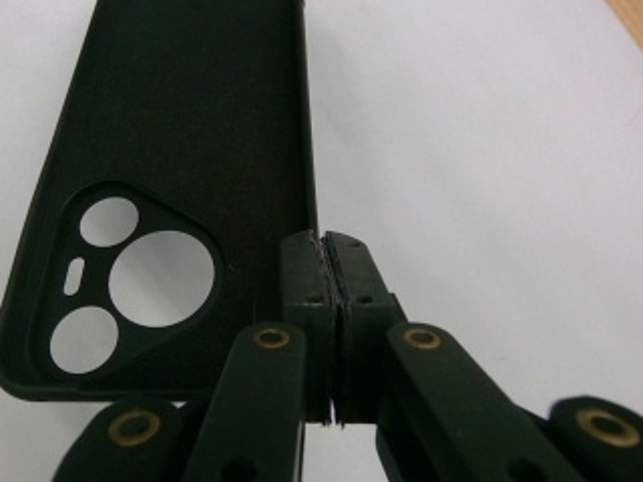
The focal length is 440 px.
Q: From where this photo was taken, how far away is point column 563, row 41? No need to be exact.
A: 29cm.
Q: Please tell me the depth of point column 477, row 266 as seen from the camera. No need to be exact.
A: 24cm.
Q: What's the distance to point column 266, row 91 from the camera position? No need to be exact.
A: 15cm.
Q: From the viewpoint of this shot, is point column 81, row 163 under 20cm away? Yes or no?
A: Yes.
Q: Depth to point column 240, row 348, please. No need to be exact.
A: 7cm.
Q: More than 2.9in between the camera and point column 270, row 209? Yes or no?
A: Yes.
